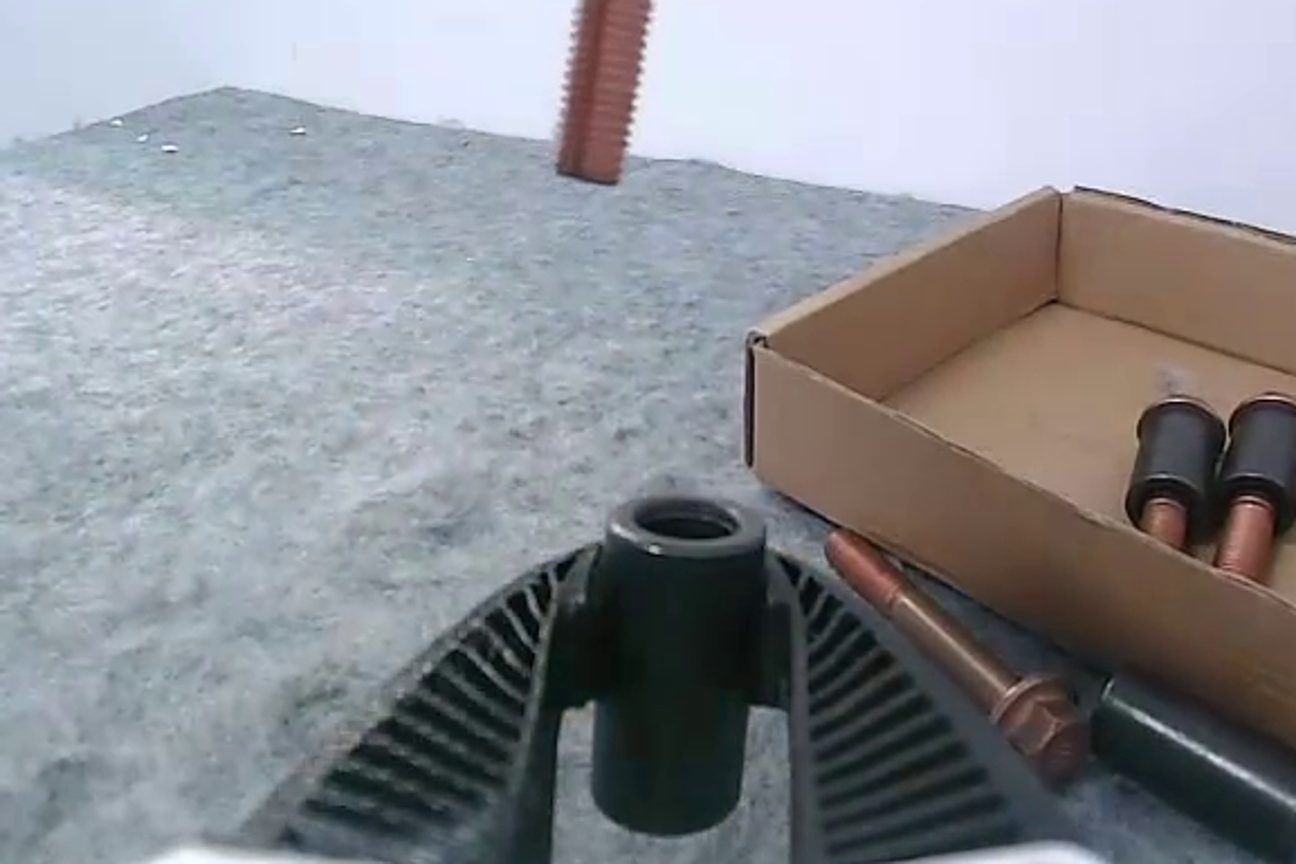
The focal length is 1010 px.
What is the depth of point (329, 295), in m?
0.37
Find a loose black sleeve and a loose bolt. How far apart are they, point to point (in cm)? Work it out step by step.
Loose black sleeve: at (1202, 773), depth ~ 17.5 cm
Loose bolt: at (955, 647), depth ~ 20.0 cm
Offset across the image ~ 4.0 cm
Depth offset = 20.0 - 17.5 = 2.5 cm
Straight-line distance = sqrt(offset across the image**2 + depth offset**2) = sqrt(4.0**2 + 2.5**2) = 4.7 cm
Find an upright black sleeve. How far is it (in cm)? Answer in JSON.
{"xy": [672, 669], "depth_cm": 11.3}
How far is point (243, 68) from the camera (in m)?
0.62
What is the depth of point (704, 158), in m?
0.49
